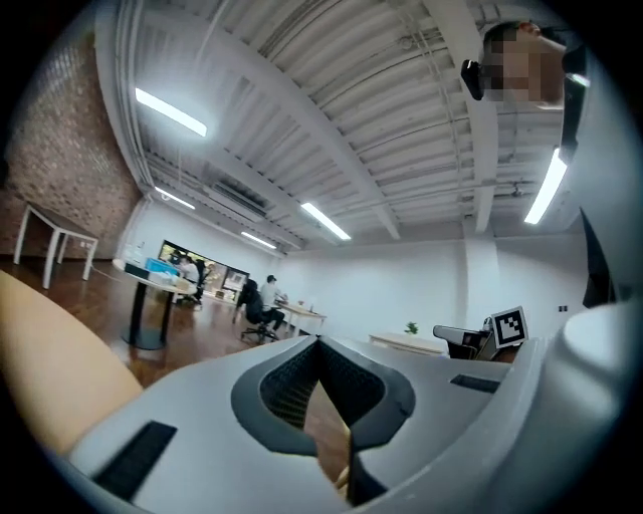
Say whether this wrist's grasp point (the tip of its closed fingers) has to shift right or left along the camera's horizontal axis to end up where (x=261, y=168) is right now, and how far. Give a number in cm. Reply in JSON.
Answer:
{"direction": "left", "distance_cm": 105.1}

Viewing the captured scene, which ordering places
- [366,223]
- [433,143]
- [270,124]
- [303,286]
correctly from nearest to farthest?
[433,143] < [270,124] < [366,223] < [303,286]

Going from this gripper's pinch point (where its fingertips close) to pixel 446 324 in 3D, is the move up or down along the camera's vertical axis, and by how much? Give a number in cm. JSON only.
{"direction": "down", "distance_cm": 106.7}

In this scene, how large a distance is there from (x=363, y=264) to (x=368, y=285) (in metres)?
0.511

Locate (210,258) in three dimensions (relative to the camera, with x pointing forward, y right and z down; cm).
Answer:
(432.5, -360.1, 6.2)

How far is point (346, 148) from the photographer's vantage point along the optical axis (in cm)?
160.0

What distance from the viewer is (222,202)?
3.074 meters

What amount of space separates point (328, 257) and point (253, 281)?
2267 mm

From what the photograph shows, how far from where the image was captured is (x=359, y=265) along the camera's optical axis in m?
3.484

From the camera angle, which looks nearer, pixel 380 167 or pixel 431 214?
pixel 380 167

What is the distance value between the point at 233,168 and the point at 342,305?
11.587 feet

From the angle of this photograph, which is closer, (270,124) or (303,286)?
(270,124)

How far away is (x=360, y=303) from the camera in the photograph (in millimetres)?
3152

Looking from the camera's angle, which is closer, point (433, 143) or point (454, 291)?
point (433, 143)

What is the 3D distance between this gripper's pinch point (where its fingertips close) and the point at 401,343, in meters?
2.008

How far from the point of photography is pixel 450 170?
1.462 meters

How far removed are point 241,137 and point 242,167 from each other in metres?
0.580

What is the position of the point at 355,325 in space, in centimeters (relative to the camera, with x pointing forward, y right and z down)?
(304.8, 72.3, 148.1)

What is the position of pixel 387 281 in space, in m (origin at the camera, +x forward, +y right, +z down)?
(2.919, 1.336, 0.507)

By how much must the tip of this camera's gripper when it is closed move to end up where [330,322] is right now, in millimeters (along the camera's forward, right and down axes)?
(3366, 202, 1537)

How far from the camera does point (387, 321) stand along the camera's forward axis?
2.649m

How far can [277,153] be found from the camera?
2.000m

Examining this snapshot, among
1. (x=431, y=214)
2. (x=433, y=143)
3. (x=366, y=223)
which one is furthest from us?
(x=366, y=223)

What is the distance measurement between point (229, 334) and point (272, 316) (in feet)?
2.765

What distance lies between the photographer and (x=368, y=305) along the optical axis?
3014 mm

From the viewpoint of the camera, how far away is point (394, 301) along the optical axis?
2688 millimetres

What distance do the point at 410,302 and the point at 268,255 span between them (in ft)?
15.363
